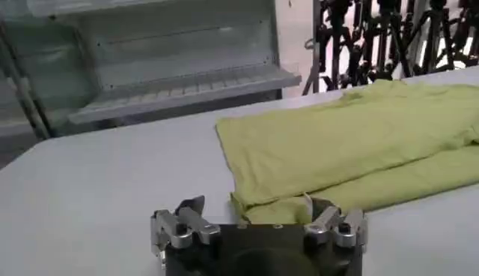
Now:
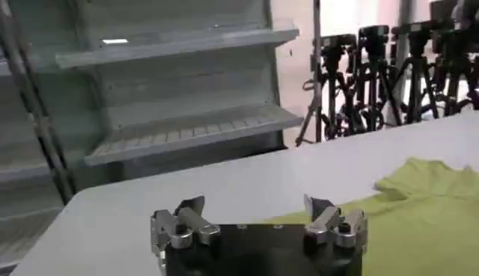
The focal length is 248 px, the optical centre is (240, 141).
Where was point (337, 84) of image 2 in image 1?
[342, 40]
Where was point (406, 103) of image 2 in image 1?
[420, 65]
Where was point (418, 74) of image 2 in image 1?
[436, 31]
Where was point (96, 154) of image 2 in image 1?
[82, 112]
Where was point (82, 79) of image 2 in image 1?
[66, 34]
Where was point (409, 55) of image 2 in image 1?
[428, 9]
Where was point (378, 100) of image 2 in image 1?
[388, 61]
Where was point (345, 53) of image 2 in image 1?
[352, 3]
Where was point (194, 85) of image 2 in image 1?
[188, 42]
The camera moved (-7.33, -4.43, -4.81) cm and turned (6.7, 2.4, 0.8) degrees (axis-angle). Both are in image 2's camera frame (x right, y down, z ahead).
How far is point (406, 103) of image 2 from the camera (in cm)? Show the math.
Match in image 1: (420, 65)
Lens distortion: small
Corrected for the turn = (420, 65) rotated by (-6.7, -2.4, -0.8) degrees = (399, 95)
Parallax in y = 95 − 103 = -8 px, too small to triangulate
Estimated depth ≈ 152.7 cm
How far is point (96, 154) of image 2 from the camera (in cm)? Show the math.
Match in image 1: (82, 112)
Lens distortion: small
Corrected for the turn = (82, 112) rotated by (-6.7, -2.4, -0.8) degrees = (68, 143)
Parallax in x = 68 − 96 = -28 px
Pixels from centre = 68 − 240 = -172 px
Depth = (focal length × move right − pixels from centre × move ahead) ÷ parallax = (248 × (-7.33) − (-172) × (-4.81)) ÷ (-28) = (-1817.84 − 827.32) ÷ (-28) = -2645.16 ÷ (-28) = 94.5 cm
